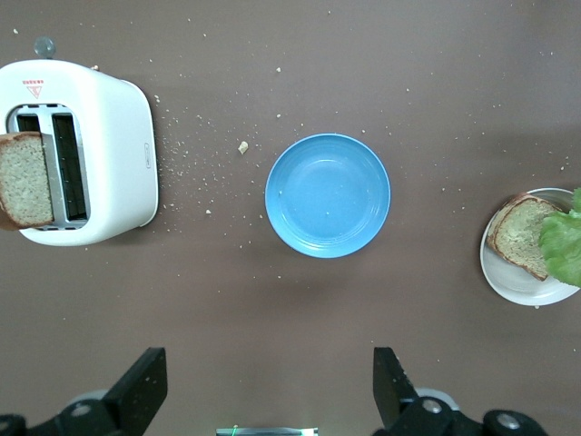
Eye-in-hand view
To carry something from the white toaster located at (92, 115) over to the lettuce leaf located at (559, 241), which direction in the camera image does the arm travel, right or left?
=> Right.
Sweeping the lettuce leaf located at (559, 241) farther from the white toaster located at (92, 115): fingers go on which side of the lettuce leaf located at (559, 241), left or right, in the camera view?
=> Left.
